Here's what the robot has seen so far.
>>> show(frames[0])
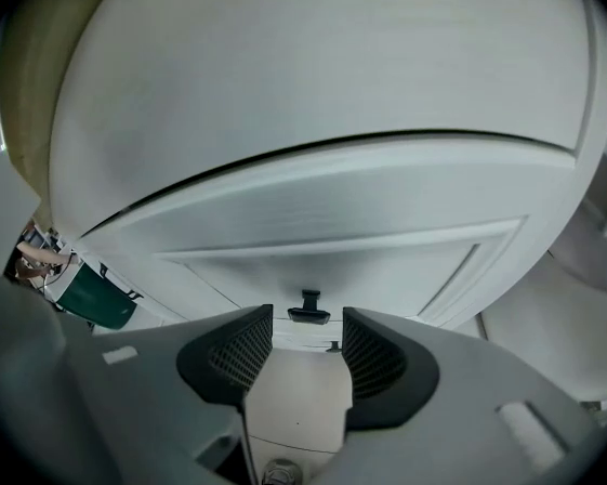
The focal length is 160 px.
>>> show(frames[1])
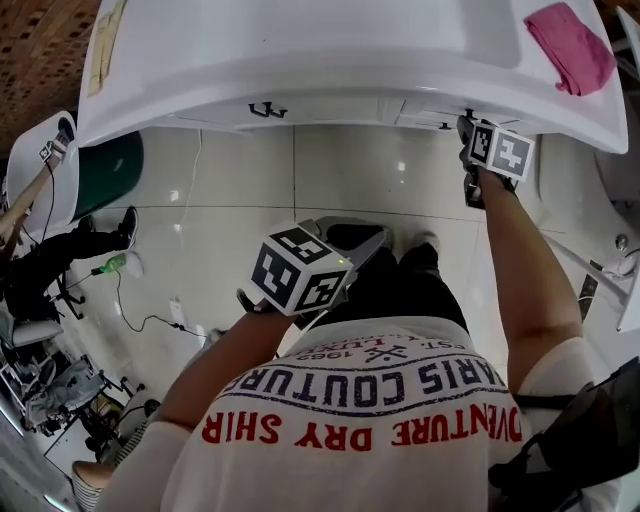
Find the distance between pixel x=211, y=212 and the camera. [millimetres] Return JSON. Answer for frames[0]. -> {"answer_mm": 83}
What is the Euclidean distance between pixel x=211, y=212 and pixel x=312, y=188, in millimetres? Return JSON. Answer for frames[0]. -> {"answer_mm": 58}
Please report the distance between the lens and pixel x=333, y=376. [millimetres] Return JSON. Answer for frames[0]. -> {"answer_mm": 467}
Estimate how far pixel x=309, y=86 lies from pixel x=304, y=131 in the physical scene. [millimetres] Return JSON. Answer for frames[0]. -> {"answer_mm": 16}
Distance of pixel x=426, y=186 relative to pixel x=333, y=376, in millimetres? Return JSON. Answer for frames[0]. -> {"answer_mm": 631}
